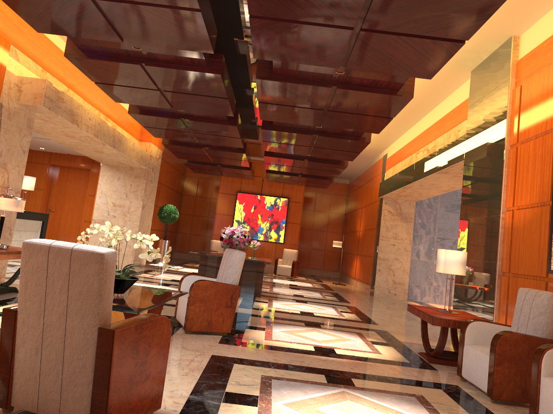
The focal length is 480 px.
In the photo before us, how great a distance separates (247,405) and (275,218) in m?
14.7

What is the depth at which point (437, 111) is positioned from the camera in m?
9.41

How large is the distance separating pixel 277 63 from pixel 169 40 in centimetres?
138

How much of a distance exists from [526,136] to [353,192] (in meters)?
12.8

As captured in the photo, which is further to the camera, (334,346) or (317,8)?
(334,346)

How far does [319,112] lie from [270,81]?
4.86 ft

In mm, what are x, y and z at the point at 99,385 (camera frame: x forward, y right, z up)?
(2375, -880, -983)

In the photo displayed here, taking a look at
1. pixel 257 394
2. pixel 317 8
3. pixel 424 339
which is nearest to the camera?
pixel 257 394

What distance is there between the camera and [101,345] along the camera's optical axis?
7.81 feet

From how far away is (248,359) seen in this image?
4.45 meters

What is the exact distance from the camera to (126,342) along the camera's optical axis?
2.45 m

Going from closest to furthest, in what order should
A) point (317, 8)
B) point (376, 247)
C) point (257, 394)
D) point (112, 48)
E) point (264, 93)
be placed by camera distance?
1. point (257, 394)
2. point (317, 8)
3. point (112, 48)
4. point (264, 93)
5. point (376, 247)

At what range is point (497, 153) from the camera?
631cm

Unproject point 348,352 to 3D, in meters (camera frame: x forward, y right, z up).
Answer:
(5.31, 0.79, -1.83)

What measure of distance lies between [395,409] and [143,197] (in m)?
11.0

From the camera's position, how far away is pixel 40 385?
98.8 inches

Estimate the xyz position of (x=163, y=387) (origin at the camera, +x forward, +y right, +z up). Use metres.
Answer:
(2.84, -0.67, -1.18)

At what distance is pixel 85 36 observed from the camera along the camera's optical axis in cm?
576

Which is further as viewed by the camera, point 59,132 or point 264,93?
point 59,132

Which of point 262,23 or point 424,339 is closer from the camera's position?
point 262,23

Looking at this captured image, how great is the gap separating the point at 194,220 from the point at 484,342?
16468 millimetres

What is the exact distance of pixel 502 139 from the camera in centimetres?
621

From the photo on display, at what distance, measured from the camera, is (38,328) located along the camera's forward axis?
8.26ft
